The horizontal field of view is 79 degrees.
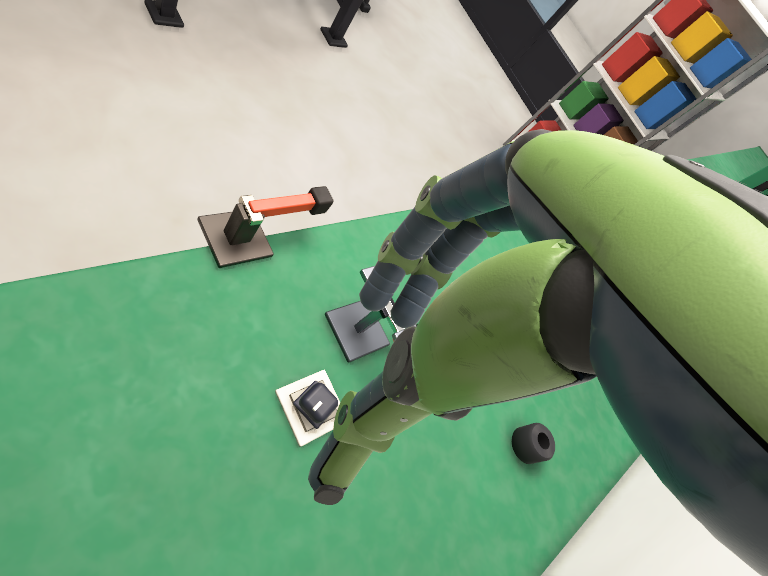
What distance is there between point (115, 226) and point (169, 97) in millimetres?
710

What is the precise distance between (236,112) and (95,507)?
194.5 cm

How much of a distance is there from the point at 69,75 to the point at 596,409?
2207 mm

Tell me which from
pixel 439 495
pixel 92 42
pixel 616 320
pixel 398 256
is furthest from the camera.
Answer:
pixel 92 42

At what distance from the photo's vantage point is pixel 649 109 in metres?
2.702

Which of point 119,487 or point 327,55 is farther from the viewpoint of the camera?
point 327,55

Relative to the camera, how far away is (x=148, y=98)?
1953 mm

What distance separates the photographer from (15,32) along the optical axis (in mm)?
1771

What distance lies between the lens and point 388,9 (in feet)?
11.022

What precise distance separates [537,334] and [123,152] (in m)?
2.062

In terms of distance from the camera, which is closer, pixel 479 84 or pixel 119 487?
pixel 119 487

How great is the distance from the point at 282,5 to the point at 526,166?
3144mm

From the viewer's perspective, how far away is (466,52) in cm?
371.5

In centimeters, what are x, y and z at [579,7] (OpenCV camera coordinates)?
(230.0, -330.0, 545.7)

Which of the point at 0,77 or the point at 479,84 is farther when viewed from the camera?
the point at 479,84

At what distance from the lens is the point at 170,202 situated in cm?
179.7

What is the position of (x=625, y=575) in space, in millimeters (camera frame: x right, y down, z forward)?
(410, 488, 788)

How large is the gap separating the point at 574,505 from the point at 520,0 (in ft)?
12.748

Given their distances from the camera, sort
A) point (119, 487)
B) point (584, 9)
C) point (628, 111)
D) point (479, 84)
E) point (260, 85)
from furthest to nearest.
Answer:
point (584, 9), point (479, 84), point (628, 111), point (260, 85), point (119, 487)

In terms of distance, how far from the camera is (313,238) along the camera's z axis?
99.0 centimetres

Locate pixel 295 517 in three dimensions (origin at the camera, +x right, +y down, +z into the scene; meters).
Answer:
(-0.139, 0.361, 0.729)

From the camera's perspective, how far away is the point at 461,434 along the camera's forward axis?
0.967 m

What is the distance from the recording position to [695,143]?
474.5cm
